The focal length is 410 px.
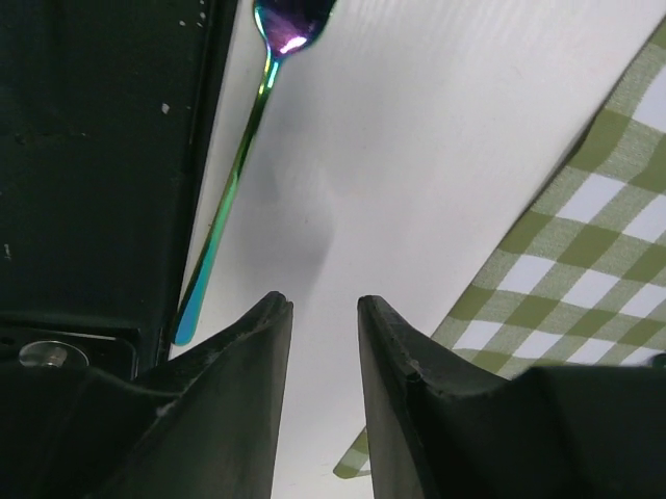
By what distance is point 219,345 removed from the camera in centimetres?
8.9

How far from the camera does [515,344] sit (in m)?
0.257

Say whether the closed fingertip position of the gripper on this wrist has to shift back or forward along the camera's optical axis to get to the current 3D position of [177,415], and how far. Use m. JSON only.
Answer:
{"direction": "back", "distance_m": 0.103}

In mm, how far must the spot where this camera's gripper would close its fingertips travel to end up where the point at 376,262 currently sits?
56

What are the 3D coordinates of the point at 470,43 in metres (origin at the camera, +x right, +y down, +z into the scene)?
(0.049, -0.070, 0.140)

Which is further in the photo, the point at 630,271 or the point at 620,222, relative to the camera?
the point at 630,271

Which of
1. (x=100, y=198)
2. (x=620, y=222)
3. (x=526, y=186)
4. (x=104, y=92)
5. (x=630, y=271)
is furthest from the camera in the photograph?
(x=630, y=271)

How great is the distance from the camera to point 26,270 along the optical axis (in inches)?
6.77

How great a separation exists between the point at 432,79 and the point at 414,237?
0.072 metres

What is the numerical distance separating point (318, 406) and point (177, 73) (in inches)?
8.63

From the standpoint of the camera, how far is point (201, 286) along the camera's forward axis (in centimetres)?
19.1

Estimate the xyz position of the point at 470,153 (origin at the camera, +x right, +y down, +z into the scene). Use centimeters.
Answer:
(5.8, -3.8, 16.7)

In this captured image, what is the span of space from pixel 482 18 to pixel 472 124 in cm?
3.8

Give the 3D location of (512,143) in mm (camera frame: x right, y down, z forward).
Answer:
(75, -42, 167)

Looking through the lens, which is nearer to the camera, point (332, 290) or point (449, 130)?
point (449, 130)

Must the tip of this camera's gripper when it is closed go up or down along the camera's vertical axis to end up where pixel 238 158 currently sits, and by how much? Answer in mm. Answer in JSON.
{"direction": "up", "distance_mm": 52}

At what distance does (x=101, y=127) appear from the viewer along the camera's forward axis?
0.141 meters

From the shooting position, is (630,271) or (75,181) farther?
(630,271)

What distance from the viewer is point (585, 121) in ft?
0.543

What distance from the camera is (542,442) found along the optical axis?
0.032 m

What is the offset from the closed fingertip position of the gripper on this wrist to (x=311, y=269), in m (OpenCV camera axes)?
(-0.006, -0.007, 0.046)

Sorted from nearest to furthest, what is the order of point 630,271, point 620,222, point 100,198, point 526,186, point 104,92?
point 104,92 → point 100,198 → point 526,186 → point 620,222 → point 630,271

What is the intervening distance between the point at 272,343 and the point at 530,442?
0.081 m

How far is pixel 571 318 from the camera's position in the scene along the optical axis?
0.811 ft

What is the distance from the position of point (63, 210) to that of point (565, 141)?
20.5cm

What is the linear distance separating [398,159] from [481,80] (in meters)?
0.041

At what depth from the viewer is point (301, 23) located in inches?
5.06
